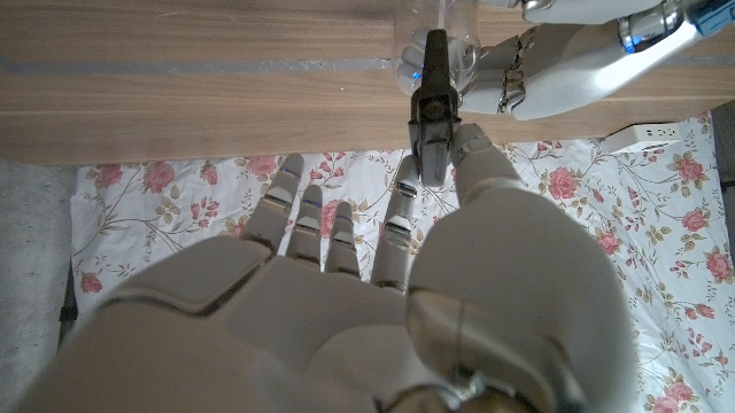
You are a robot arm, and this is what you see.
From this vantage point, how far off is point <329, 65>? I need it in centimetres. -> approx. 33.1 centimetres
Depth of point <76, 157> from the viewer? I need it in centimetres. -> approx. 46.8 centimetres
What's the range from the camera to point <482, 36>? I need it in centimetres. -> approx. 31.6 centimetres
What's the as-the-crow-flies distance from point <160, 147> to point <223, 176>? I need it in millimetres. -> approx. 112 millimetres
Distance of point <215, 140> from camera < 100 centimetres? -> yep
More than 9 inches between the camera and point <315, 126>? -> yep
